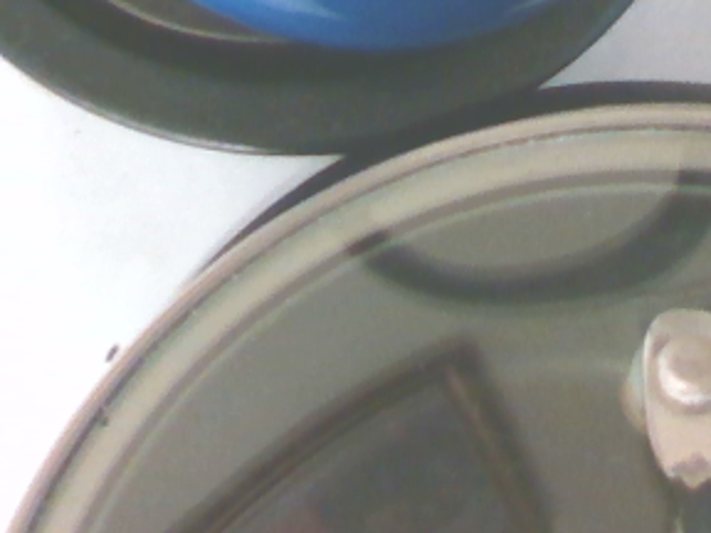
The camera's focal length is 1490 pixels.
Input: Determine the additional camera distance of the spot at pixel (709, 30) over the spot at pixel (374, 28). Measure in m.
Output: 0.053
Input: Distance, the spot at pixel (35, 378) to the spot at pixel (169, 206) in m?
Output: 0.050
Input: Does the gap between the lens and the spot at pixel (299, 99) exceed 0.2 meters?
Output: yes
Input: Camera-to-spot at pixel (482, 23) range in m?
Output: 0.321
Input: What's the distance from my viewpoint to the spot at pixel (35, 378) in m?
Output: 0.341
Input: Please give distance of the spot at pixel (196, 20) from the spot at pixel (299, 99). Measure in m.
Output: 0.031
